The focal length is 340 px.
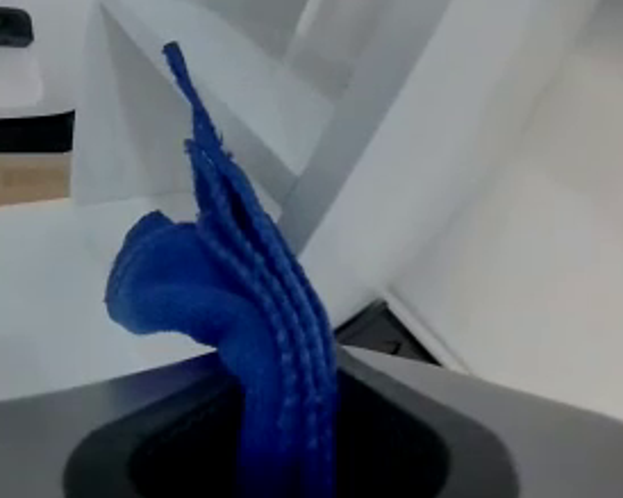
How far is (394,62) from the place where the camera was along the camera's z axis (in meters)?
0.08

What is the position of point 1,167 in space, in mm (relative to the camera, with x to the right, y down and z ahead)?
(-485, -108, 414)

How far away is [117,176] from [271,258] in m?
0.34

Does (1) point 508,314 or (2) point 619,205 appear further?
(1) point 508,314

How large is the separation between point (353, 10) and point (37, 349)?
0.44 metres

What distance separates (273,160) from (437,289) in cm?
26.7

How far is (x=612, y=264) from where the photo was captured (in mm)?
232

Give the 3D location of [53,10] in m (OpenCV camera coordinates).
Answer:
(-0.466, -0.406, 0.427)

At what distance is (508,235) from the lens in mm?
284

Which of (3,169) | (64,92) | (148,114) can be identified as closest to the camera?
(148,114)

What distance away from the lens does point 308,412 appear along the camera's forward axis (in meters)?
0.09

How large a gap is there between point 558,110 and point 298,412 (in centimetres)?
28.4

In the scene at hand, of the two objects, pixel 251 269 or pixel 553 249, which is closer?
pixel 251 269

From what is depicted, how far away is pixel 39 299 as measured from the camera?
0.888 ft

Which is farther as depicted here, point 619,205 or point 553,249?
point 553,249

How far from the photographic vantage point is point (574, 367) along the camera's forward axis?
27.2 centimetres

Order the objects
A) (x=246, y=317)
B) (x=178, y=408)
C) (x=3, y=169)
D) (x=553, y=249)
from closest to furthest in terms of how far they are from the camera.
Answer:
(x=178, y=408), (x=246, y=317), (x=553, y=249), (x=3, y=169)

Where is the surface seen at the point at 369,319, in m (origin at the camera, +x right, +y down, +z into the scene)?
(0.057, 0.070, 0.341)

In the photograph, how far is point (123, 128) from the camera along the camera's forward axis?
31.6 centimetres

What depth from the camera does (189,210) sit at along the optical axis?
41.6 cm

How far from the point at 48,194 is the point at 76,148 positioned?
208mm

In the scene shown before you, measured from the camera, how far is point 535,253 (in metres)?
0.27

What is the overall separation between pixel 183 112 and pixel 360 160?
32.0 cm
